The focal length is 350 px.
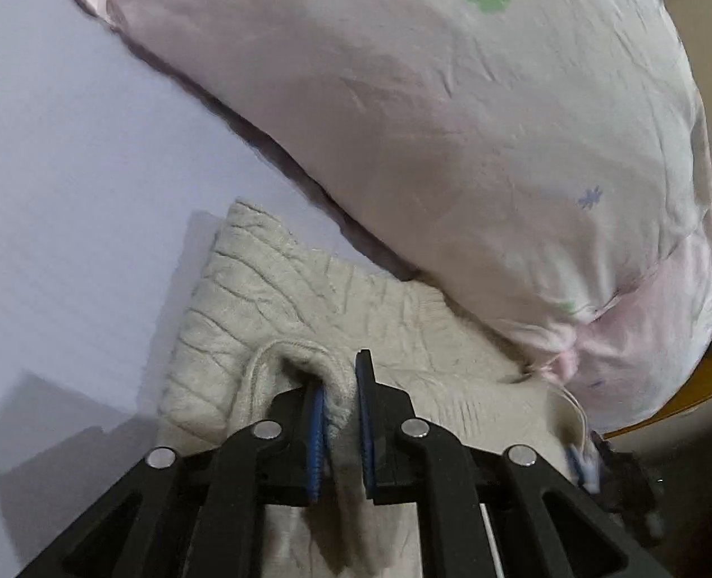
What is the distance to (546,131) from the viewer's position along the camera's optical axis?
0.149 meters

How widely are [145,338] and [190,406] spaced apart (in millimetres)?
27

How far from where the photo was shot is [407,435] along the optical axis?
7.7cm

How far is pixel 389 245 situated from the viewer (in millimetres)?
215

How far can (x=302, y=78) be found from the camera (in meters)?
0.137

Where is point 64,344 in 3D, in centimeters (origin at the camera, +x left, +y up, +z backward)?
(8.8, -1.8, -7.7)

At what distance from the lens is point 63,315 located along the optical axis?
0.261 ft

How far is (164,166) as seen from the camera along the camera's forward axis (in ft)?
0.417

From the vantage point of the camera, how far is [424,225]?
19.6 centimetres

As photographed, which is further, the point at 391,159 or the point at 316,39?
the point at 391,159

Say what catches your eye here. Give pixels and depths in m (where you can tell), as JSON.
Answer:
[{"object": "white bed sheet", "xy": [35, 163]}, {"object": "beige cable-knit sweater", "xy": [254, 303]}, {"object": "large pink floral pillow", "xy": [428, 107], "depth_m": 0.141}]

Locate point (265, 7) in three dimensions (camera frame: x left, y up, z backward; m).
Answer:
(0.039, 0.125, -0.113)

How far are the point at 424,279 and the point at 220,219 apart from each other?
0.472 feet

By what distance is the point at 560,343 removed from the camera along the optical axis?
306mm

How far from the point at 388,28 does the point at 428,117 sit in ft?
0.149

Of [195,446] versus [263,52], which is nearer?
[195,446]

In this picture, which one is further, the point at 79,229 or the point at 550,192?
the point at 550,192

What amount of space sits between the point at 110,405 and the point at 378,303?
0.147 meters
